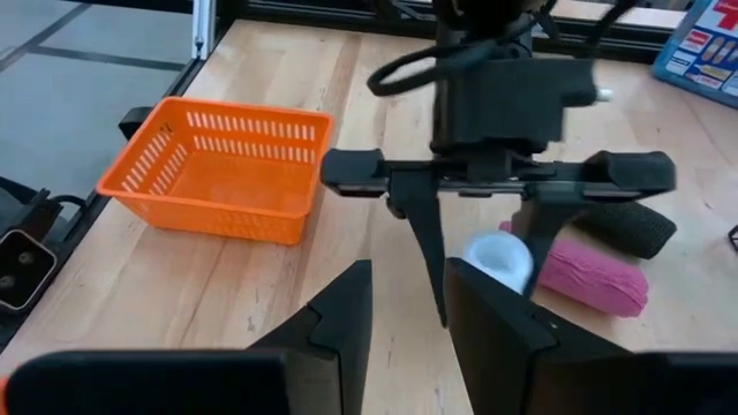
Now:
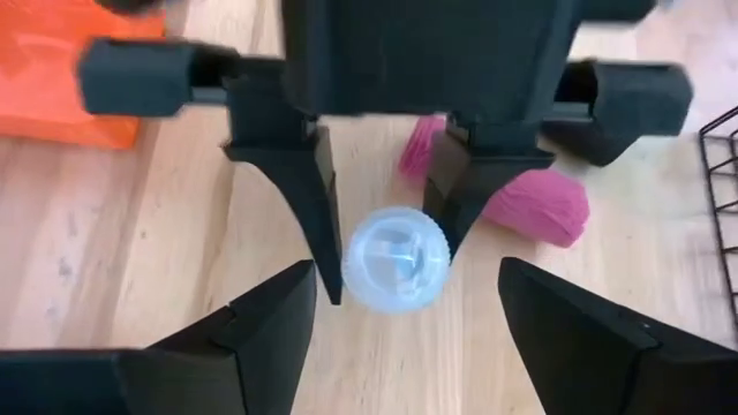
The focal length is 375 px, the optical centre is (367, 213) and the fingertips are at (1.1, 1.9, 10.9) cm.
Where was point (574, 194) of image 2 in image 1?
[632, 272]
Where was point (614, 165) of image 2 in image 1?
[660, 257]
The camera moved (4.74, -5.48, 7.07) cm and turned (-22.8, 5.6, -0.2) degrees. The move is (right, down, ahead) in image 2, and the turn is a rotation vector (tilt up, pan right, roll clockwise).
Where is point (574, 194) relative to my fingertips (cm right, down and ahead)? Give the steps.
Same point in image 1: (632, 272)
Lens distortion: small
Corrected for the turn = (632, 272) rotated by (22.8, -5.6, 0.2) degrees = (584, 122)
Parallax in y = 122 − 194 = -72 px
Pixels from centre = 122 − 213 = -91 px
Depth = (focal length × move down − pixels from centre × move ahead) / parallax = (375 × (-5.48) − (-91) × 7.07) / (-72) = (-2055 − (-643.37)) / (-72) = -1411.63 / (-72) = 19.6 cm
Right of the camera = (x − centre x) × depth / focal length = (574 − 367) × 19.6 / 375 = 10.8 cm
Down from the camera = (y − centre y) × depth / focal length = (194 − 213) × 19.6 / 375 = -1.0 cm
Offset = (right, down, depth) − fingertips = (10.8, -1.0, 19.6) − (1.1, 1.9, 10.9) = (9.7, -2.9, 8.7) cm
Would closing now pinch that exact spot? no
